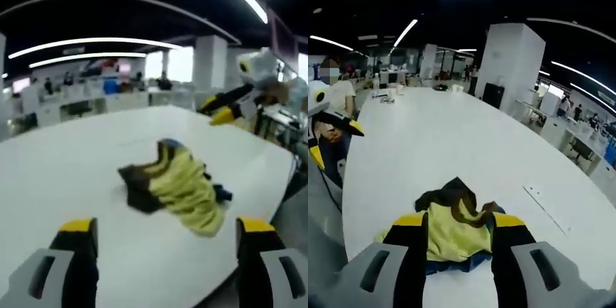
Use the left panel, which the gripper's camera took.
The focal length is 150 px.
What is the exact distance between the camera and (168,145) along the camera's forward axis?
1.357 feet

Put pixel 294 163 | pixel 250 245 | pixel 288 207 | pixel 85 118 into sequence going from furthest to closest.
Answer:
1. pixel 85 118
2. pixel 294 163
3. pixel 288 207
4. pixel 250 245

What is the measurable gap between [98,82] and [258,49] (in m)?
4.653

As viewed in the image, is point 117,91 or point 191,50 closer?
point 117,91

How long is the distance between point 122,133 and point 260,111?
3.129 ft

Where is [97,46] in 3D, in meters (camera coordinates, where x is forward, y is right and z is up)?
(4.556, -2.319, 4.226)

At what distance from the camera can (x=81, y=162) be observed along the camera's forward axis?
0.498 meters

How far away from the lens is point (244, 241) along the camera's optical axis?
7.1 cm

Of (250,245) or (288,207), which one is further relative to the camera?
(288,207)

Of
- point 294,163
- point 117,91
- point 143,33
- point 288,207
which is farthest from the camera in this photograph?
point 143,33

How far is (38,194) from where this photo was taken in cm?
33.4

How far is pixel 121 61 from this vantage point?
5239 mm

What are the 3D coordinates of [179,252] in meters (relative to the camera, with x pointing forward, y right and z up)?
(0.232, 0.043, -0.180)

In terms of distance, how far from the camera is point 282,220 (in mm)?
253

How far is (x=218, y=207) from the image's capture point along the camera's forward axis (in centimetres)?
31.1

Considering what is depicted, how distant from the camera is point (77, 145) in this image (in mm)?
609

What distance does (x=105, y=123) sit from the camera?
2.913 feet

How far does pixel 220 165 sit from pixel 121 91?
93.51 inches

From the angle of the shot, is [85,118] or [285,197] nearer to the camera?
[285,197]

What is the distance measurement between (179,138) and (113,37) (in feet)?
16.163

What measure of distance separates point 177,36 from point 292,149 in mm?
4866

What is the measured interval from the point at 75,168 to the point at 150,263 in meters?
0.383

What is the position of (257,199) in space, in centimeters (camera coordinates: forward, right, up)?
(33.7, 28.6, -12.8)
